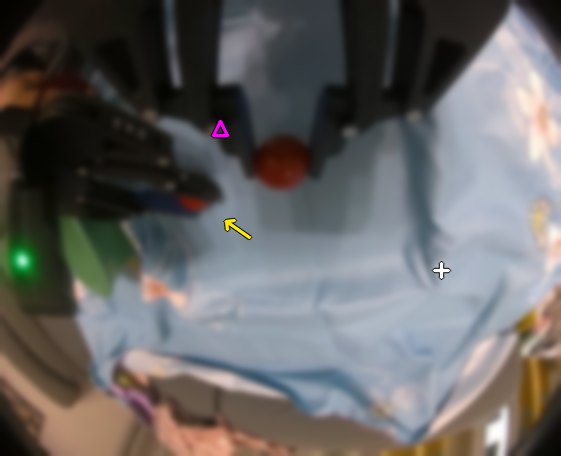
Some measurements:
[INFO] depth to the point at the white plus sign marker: 13.3 cm
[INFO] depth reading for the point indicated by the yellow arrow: 19.2 cm
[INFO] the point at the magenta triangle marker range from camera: 7.4 cm
